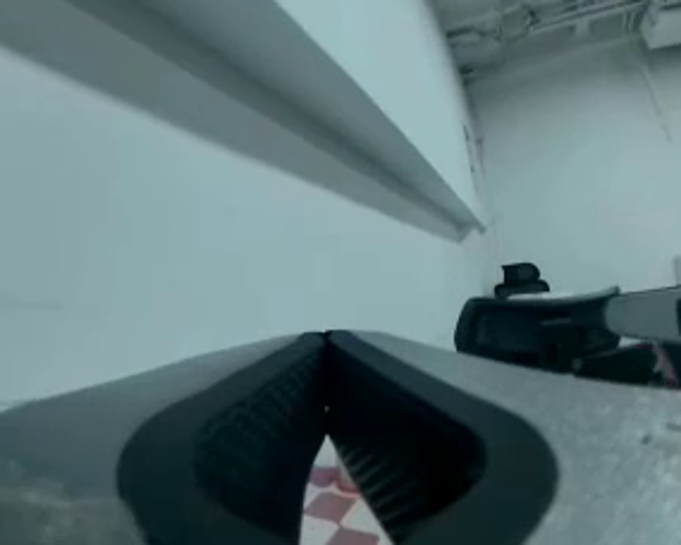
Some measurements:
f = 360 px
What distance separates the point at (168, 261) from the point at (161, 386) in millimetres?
402 millimeters
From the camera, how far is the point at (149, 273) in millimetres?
413 millimeters
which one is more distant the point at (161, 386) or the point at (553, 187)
the point at (553, 187)
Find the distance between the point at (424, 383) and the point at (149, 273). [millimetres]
409 millimeters
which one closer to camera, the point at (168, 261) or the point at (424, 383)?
the point at (424, 383)
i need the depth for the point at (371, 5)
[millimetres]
735 millimeters
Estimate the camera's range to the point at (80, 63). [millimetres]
294 millimeters
